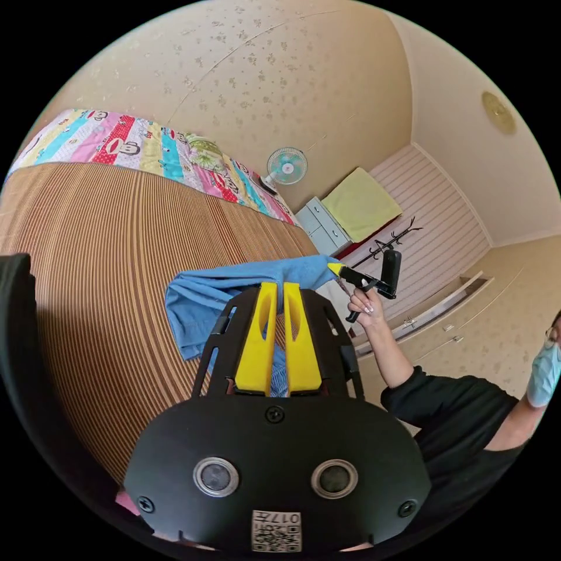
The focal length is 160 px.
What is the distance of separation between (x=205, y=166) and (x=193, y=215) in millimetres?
572

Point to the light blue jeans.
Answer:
[233,286]

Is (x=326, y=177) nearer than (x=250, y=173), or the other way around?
(x=250, y=173)

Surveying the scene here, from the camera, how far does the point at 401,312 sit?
2.425 meters

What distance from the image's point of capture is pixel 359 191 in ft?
7.181

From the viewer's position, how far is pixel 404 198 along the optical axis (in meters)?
2.148

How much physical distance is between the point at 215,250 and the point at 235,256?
8.7 centimetres

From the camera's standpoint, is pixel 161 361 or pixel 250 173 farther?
pixel 250 173

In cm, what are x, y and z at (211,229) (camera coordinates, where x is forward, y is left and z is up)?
(58.0, 27.5, 22.1)

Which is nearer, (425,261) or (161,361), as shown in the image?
(161,361)

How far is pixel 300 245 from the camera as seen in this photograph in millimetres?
1251

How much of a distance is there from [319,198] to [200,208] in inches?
97.85

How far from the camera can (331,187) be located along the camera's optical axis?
94.50 inches

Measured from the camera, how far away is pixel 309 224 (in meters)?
2.519

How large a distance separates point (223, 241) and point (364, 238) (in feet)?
7.641

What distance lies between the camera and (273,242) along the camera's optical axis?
0.936 meters

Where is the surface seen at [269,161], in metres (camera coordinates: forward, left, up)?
(1.294, 0.127, 1.189)

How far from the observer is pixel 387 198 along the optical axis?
200.2 cm
